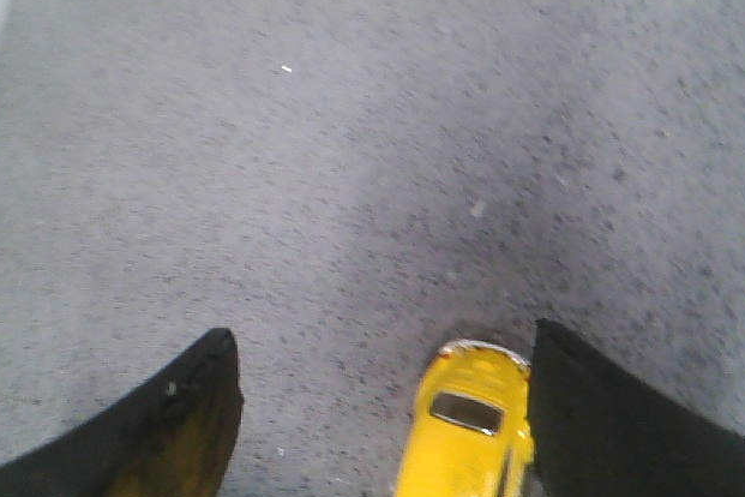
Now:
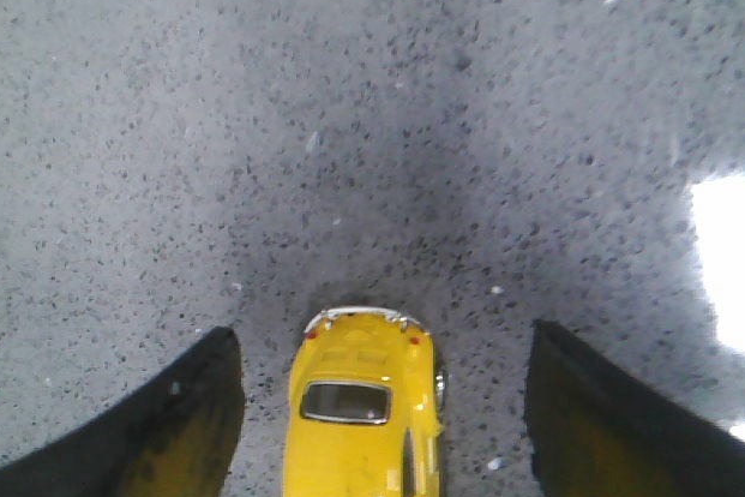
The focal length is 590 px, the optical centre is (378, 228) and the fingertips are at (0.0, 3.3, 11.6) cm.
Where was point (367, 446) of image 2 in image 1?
[477, 449]
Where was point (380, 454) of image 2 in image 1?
[486, 458]
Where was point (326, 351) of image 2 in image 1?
[456, 370]
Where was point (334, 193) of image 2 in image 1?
[487, 252]
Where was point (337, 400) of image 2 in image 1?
[461, 408]
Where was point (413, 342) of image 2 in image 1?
[526, 382]
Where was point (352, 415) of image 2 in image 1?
[471, 423]
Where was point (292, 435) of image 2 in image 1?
[417, 427]
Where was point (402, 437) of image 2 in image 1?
[504, 451]
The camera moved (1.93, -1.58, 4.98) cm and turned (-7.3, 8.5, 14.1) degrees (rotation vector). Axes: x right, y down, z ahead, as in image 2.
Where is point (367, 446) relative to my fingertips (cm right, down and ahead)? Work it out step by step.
Same point in image 1: (477, 449)
Lens distortion: small
Corrected for the turn = (477, 449) rotated by (7.3, -8.5, -14.1) degrees = (426, 346)
Shift in y = 346 - 446 = -100 px
Pixels from centre = 346 - 228 = 118 px
Depth = (focal length × move down - pixels from centre × move ahead) / shift = (590 × (-1.58) - 118 × 4.98) / (-100) = (-932.2 - 587.64) / (-100) = -1519.84 / (-100) = 15.2 cm
Right of the camera = (x - centre x) × depth / focal length = (367 - 378) × 15.2 / 590 = -0.3 cm
Down from the camera = (y - centre y) × depth / focal length = (446 - 228) × 15.2 / 590 = 5.6 cm
From the fingertips = (right, down, depth) - fingertips = (-0.3, 5.6, 15.2) - (0.0, 3.3, 11.6) = (-0.3, 2.3, 3.6) cm
Between the fingers? no
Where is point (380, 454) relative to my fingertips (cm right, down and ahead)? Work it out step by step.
Same point in image 1: (486, 458)
Lens distortion: small
Corrected for the turn = (486, 458) rotated by (7.3, -8.5, -14.1) degrees = (436, 351)
Shift in y = 351 - 454 = -103 px
Pixels from centre = 351 - 228 = 123 px
Depth = (focal length × move down - pixels from centre × move ahead) / shift = (590 × (-1.58) - 123 × 4.98) / (-103) = (-932.2 - 612.54) / (-103) = -1544.74 / (-103) = 15.0 cm
Right of the camera = (x - centre x) × depth / focal length = (380 - 378) × 15.0 / 590 = 0.1 cm
Down from the camera = (y - centre y) × depth / focal length = (454 - 228) × 15.0 / 590 = 5.7 cm
From the fingertips = (right, down, depth) - fingertips = (0.1, 5.7, 15.0) - (0.0, 3.3, 11.6) = (0.1, 2.4, 3.4) cm
Between the fingers? no
